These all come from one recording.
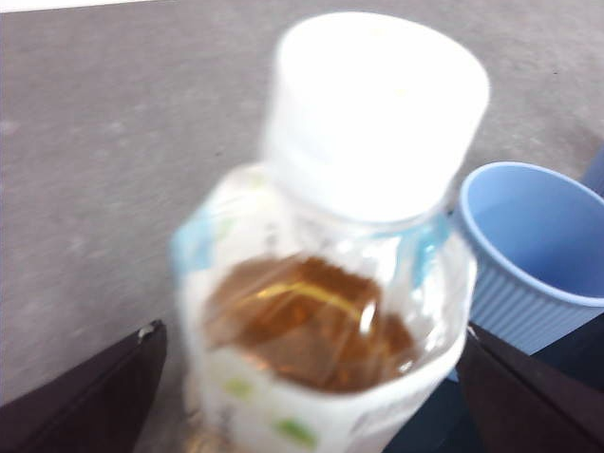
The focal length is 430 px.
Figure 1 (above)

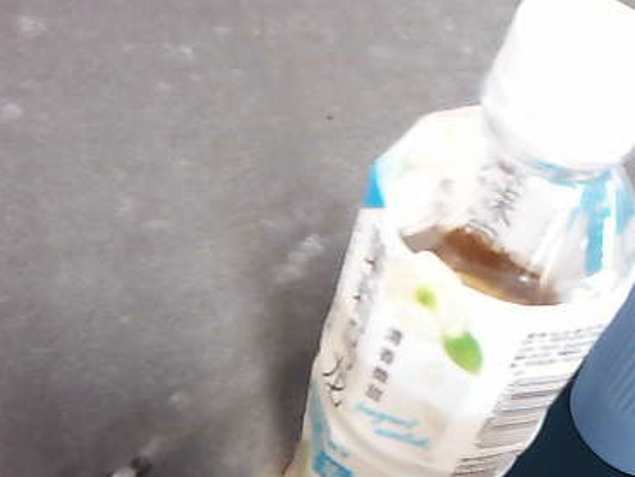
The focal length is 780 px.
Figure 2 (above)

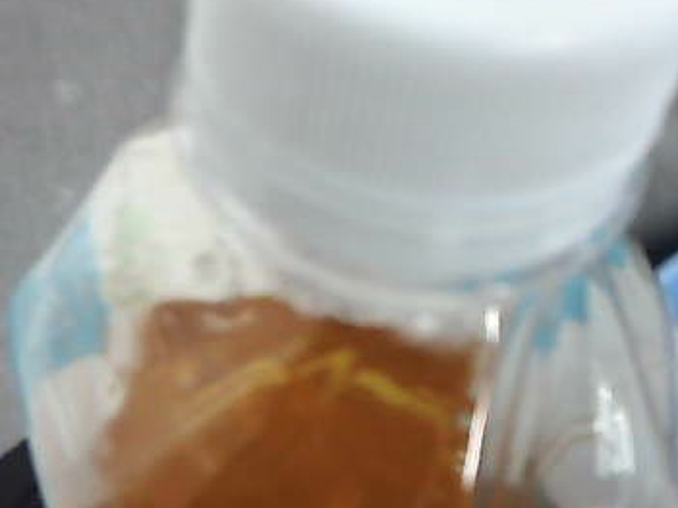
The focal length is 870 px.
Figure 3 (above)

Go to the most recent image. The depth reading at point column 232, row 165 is 0.274 meters.
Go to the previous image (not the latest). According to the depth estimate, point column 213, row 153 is 0.409 meters from the camera.
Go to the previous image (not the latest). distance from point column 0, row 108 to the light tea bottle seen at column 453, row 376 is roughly 0.314 meters
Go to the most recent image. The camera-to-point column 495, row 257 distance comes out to 0.306 meters.
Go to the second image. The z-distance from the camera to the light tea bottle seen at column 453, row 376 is 0.164 meters.
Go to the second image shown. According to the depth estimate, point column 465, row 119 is 0.162 meters from the camera.
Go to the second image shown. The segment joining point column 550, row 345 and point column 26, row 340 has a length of 0.231 meters.
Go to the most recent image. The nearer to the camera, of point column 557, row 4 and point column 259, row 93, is point column 259, row 93.
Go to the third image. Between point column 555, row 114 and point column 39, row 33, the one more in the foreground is point column 555, row 114.
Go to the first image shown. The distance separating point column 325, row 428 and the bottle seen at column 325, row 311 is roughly 0.021 meters.
